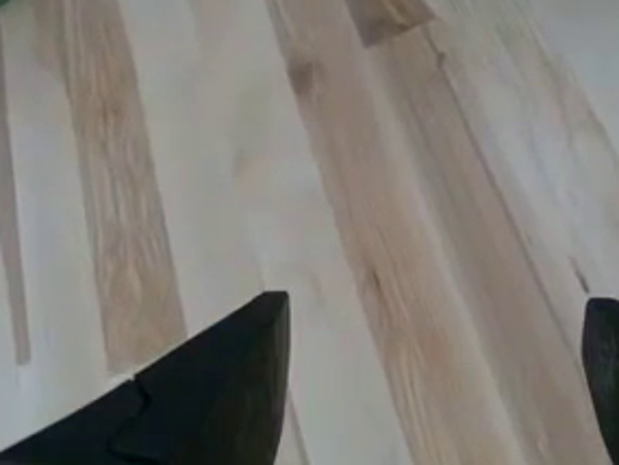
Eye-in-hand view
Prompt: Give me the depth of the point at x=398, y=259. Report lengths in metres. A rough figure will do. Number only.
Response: 0.32

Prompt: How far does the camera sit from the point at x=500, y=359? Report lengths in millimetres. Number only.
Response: 292

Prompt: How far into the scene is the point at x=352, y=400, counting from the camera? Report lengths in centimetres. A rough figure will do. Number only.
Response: 31

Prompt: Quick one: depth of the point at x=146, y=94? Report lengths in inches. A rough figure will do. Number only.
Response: 16

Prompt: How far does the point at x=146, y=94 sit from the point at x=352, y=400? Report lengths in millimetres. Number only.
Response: 218

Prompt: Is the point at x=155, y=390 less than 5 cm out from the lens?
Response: No.

